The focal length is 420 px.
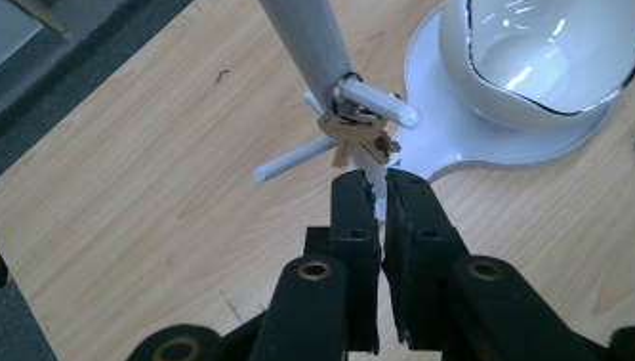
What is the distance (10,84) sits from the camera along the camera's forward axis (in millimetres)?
1285

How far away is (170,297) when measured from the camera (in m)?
0.361

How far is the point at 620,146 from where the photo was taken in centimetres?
31.0

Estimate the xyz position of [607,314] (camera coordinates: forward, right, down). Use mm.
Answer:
(281, 204, 94)

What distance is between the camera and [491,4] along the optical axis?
297 millimetres

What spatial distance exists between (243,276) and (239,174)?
90mm

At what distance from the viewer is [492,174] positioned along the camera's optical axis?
0.326 meters

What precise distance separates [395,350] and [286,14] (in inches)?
10.30

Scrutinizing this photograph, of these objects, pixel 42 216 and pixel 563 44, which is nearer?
pixel 563 44

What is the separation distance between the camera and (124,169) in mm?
408

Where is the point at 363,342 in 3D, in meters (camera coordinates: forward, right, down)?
(0.080, 0.009, 0.031)

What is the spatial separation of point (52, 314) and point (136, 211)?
118mm

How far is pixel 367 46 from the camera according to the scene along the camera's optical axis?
386 mm

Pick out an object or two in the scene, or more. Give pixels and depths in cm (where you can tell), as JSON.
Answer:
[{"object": "short white peg", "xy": [378, 102], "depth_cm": 14.2}, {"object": "desk", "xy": [149, 172], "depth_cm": 40.1}, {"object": "glossy white bowl", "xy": [548, 33], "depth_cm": 32.6}, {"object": "keys", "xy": [359, 140]}, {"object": "upright white post", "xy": [298, 14], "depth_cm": 13.0}]

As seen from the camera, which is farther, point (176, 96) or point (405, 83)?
point (176, 96)

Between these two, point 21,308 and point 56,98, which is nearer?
point 21,308

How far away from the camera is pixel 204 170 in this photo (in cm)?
38.8

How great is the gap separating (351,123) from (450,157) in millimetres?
177
